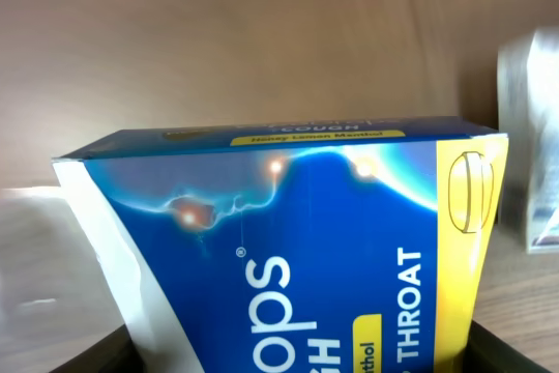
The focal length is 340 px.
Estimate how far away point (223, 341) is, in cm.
6.6
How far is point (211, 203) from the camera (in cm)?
5.9
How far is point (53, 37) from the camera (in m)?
0.229
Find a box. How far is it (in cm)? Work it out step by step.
Location: (289, 236)
Endpoints: (95, 248), (487, 244)
Size in the image = sqrt((487 - 95)**2 + (248 - 244)**2) = 392 px
Physical size ~ 7.4 cm
Depth = focal length * physical size / size in the image = 340 * 7.4 / 392 = 6.4 cm
